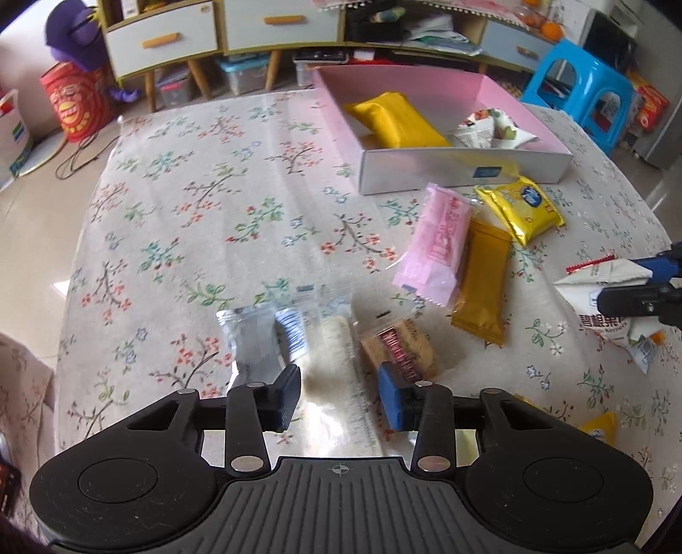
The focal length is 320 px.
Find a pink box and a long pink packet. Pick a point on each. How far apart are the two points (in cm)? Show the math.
Pink box: pixel (443, 95), depth ≈ 36.5 cm
Long pink packet: pixel (429, 264), depth ≈ 20.0 cm
Gap across the image ≈ 27.2 cm
Depth gap = 36.5 - 20.0 = 16.5 cm
Straight-line distance = √(gap across the image² + depth gap²) = √(27.2² + 16.5²) = 31.8 cm
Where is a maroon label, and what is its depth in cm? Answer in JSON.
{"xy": [389, 337], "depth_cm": 17.7}
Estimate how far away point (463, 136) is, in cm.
29.8
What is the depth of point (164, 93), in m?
0.835
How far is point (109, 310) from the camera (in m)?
0.190
